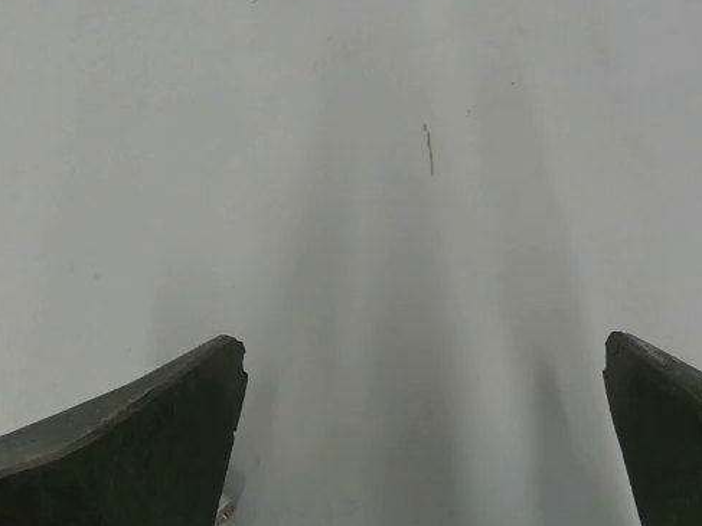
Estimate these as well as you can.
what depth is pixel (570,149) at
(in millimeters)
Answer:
around 234 mm
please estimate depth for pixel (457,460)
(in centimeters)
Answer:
around 19.2 cm
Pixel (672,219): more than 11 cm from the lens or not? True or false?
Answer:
true
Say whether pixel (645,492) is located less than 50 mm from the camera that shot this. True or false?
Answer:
false
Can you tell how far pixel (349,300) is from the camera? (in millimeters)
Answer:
around 224 mm
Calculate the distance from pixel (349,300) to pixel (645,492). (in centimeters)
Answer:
around 12.7 cm
